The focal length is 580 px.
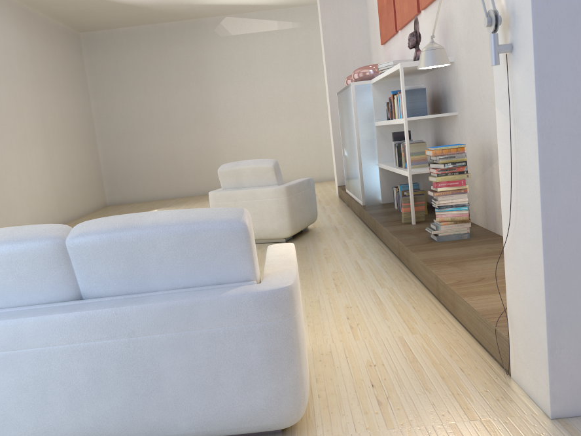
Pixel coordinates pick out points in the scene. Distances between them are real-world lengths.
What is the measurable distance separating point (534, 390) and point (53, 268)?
1789 mm

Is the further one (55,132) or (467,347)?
(55,132)

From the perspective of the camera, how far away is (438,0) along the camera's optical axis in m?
5.21

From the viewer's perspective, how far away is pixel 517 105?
2017mm

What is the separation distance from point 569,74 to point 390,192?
15.8 feet

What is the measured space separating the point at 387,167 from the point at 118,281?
4433 mm

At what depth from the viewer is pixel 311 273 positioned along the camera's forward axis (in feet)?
14.6

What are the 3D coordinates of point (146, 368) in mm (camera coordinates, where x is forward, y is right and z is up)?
(1969, -493, -515)

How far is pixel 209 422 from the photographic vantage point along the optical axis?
201cm

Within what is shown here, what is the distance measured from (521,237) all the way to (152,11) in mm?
10028

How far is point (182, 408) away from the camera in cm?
199

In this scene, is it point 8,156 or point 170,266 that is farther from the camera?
point 8,156

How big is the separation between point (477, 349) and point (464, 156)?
1910 mm

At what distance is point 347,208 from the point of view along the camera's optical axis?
307 inches

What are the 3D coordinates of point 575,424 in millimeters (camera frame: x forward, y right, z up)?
(1980, 965, -699)

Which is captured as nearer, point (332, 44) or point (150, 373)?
point (150, 373)

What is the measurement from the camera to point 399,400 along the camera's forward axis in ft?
7.47

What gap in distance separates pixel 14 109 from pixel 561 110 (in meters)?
8.31

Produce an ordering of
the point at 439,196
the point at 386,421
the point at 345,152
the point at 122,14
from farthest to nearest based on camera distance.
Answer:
the point at 122,14, the point at 345,152, the point at 439,196, the point at 386,421

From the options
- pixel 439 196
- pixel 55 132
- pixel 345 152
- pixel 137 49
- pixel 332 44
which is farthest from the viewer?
pixel 137 49

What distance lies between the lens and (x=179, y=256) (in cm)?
201

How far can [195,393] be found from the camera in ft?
6.51

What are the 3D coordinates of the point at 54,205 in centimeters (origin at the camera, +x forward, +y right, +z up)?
(950, -389, 21)
